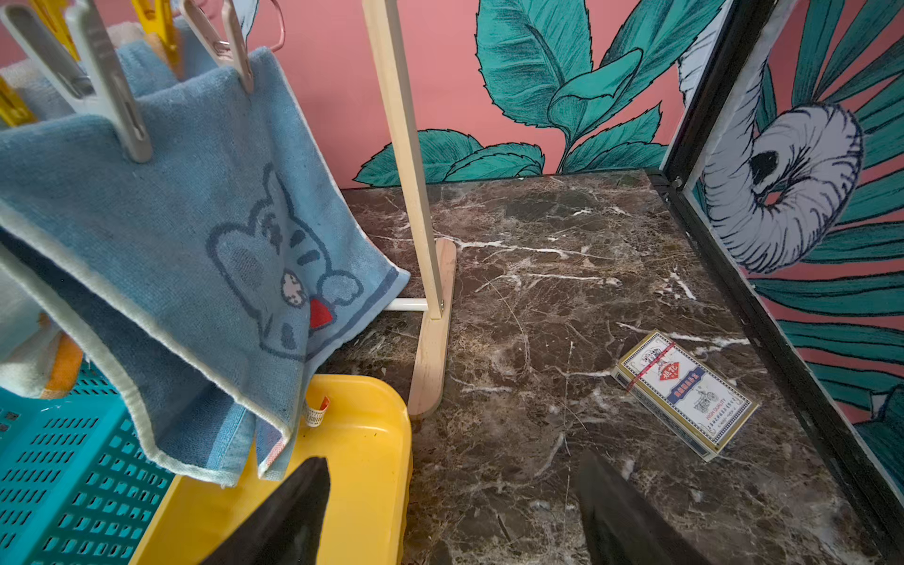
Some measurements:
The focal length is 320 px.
Question: If the end effector wanted to touch the basket @ (83, 489), how should it shift along each of its own axes? Tell me briefly.
Answer: It needs 22.0 centimetres left, 9.6 centimetres down and 5.5 centimetres forward.

Question: Quick check: fingertips to the small printed box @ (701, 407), along the approach axis, how far? Tell me briefly.
Answer: Approx. 12.6 centimetres.

Question: Relative to where the hand is now, is the small printed box left or right? Tell me briefly.
Answer: I'm going with right.

